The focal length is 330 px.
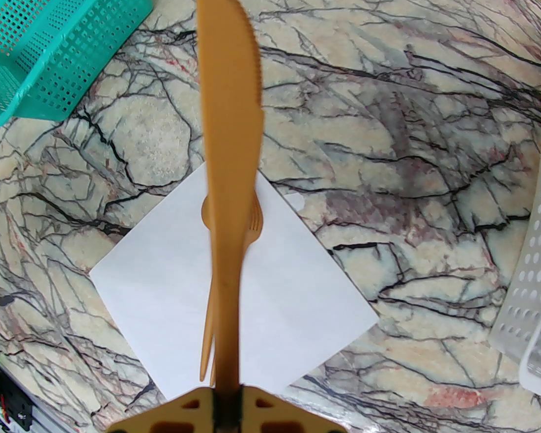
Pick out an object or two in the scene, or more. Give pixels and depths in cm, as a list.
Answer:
- knife [232,104]: 6.5 cm
- napkin [156,272]: 28.6 cm

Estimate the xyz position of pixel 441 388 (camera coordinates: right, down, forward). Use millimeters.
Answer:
(152, 145, 222)

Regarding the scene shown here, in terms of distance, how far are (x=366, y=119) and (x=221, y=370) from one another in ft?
0.80

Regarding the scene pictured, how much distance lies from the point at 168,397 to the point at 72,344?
129 mm

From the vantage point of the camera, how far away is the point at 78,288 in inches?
11.93

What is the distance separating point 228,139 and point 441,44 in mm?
309

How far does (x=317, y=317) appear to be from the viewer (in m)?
0.25

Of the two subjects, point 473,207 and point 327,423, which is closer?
point 327,423

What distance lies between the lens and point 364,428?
23.0cm

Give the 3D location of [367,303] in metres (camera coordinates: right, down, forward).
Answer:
(0.078, 0.068, 0.246)

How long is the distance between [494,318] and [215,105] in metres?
0.28

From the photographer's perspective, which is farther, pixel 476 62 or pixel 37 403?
pixel 37 403

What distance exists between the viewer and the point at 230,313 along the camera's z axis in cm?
7.7

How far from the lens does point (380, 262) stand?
25.0 centimetres

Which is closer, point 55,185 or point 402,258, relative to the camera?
point 402,258

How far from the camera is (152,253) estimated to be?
28.9 cm

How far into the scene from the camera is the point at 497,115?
24.1cm

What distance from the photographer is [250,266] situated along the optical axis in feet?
0.89
